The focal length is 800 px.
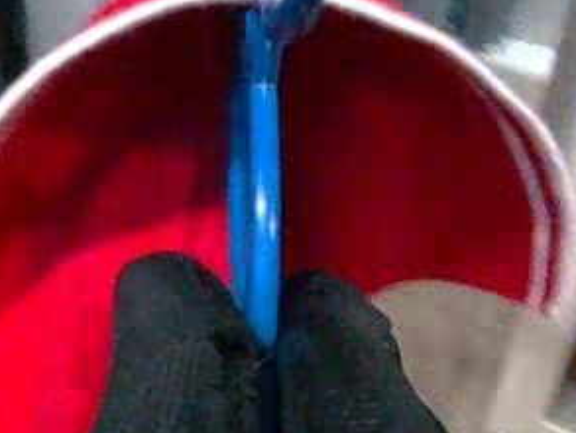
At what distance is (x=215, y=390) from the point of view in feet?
0.221

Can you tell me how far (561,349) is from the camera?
0.918m

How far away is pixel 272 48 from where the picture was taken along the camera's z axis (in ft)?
0.309

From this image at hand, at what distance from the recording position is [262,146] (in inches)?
3.63

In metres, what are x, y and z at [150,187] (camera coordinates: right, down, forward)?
(-0.023, -0.005, 0.130)

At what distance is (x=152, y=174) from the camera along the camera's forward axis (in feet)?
0.426

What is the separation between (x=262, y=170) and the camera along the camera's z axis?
3.60 inches

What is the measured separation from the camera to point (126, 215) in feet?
0.424

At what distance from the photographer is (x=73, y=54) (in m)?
0.101

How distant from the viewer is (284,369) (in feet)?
0.264

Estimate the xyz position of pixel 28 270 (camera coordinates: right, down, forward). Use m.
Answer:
(-0.042, 0.009, 0.123)

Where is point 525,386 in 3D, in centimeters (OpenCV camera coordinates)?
(27.2, 19.8, 96.6)
